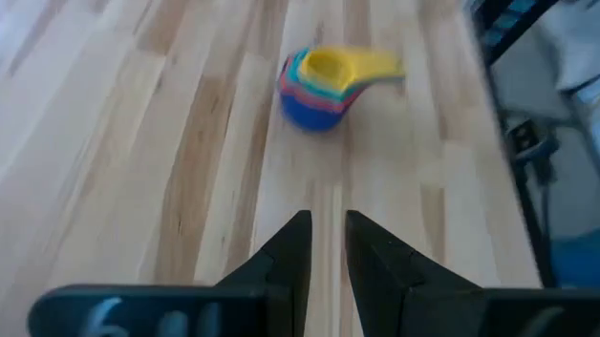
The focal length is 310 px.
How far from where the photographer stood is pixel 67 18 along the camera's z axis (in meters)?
0.369

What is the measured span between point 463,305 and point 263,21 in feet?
1.512

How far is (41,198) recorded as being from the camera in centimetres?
27.2

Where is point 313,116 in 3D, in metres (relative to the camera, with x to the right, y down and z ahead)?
(0.015, -0.054, 0.326)

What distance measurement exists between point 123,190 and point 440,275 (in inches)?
11.72

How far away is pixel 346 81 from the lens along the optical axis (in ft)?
1.023

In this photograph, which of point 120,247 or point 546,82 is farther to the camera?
point 546,82

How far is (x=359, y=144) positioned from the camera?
369 mm

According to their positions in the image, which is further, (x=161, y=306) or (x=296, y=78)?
(x=296, y=78)

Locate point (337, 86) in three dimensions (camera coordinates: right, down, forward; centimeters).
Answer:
(3.8, -8.2, 30.8)

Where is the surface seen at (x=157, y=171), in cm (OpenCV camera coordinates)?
(-14.0, 0.3, 30.4)

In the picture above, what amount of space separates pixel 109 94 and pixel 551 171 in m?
0.509

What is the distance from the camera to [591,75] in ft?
6.267

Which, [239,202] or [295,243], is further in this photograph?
[239,202]

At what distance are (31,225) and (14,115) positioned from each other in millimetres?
118

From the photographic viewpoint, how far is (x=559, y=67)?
2.096m

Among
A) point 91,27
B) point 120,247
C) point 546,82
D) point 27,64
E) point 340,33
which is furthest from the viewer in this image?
point 546,82

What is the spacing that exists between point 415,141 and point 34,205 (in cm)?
39.9

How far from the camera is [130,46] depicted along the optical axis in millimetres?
369

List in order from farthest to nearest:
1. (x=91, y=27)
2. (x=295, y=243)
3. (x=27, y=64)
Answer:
(x=91, y=27) > (x=27, y=64) > (x=295, y=243)

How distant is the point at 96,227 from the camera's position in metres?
0.269

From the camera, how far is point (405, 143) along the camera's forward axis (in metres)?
0.384

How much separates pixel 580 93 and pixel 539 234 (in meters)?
2.277
